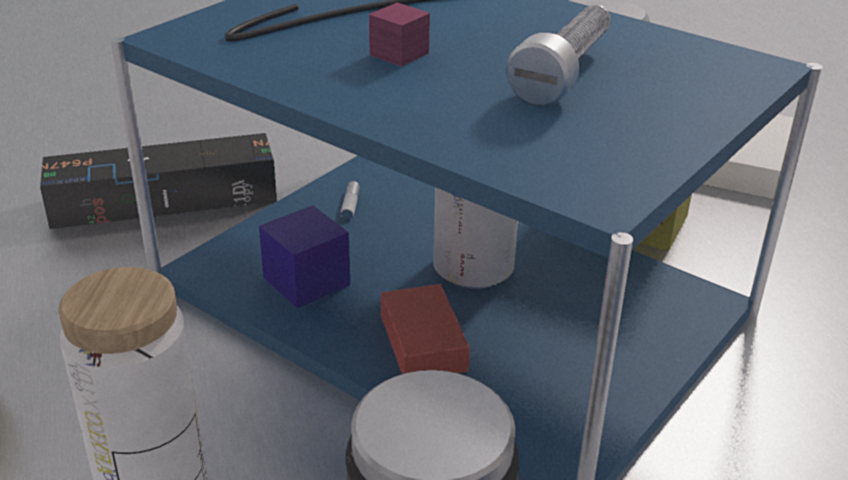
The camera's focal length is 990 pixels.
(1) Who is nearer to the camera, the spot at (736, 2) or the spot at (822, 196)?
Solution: Pretty sure it's the spot at (822, 196).
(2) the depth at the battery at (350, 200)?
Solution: 806 millimeters from the camera.
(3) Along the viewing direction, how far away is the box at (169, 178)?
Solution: The box at (169, 178) sits about 809 millimeters away.
